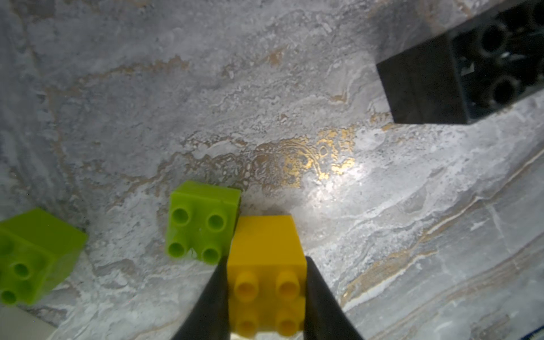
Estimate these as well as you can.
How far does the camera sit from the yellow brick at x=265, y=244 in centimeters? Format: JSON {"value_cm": 8.0}
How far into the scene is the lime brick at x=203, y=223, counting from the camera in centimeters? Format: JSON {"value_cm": 8.5}
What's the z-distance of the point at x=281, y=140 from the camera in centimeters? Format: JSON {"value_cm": 9.2}
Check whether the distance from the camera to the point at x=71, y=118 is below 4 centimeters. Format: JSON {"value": false}
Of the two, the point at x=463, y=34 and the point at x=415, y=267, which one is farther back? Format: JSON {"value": "point at x=415, y=267"}
